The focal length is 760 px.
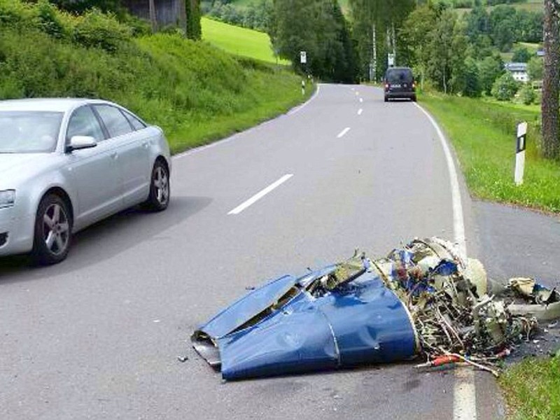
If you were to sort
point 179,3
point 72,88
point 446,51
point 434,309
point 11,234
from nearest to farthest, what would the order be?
point 434,309 < point 11,234 < point 72,88 < point 179,3 < point 446,51

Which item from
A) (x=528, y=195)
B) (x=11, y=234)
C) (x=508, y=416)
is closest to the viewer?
(x=508, y=416)

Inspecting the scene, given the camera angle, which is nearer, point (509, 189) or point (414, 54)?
point (509, 189)

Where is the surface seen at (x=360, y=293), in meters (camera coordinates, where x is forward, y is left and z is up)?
(5.00, -0.52, -0.55)

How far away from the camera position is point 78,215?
311 inches

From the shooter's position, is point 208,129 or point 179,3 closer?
point 208,129

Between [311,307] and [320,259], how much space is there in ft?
8.15

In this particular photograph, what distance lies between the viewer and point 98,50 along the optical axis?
2395 centimetres

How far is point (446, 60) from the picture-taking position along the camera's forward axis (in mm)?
61344

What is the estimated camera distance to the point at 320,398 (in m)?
4.35

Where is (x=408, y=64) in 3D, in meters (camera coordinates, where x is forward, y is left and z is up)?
(78.44, -13.18, 14.90)

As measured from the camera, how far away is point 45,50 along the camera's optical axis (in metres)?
20.2

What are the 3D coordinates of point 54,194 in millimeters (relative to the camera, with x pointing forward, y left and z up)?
(7457, 2202, 147)

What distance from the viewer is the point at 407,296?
5.08 meters

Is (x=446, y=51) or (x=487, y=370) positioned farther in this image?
(x=446, y=51)

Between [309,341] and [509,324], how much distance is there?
1373 millimetres

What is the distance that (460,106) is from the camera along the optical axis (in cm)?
3728

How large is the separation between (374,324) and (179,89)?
2212cm

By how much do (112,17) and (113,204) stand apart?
21.4 metres

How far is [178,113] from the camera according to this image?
923 inches

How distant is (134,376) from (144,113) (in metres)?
17.4

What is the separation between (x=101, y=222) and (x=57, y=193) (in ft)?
6.37

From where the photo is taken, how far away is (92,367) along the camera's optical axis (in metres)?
4.82
